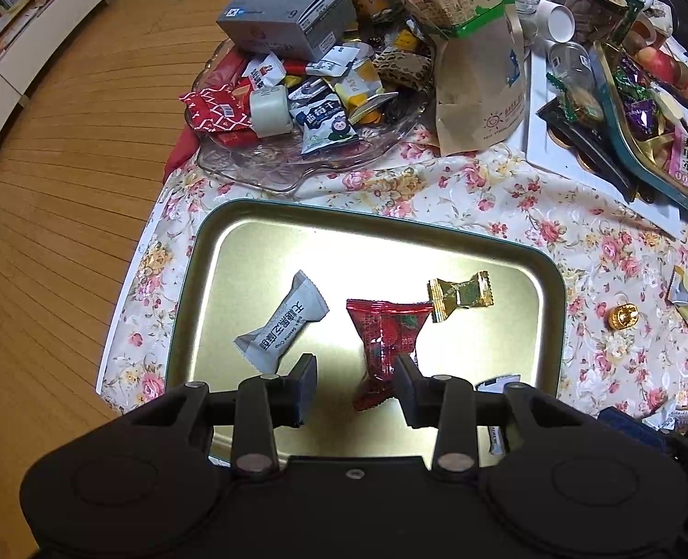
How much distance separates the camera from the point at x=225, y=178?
28.4 centimeters
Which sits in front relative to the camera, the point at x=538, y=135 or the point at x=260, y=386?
The point at x=260, y=386
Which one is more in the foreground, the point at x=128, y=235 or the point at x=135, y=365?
The point at x=135, y=365
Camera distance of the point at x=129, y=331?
26.1 centimeters
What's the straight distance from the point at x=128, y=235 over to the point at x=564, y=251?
76.5 centimeters
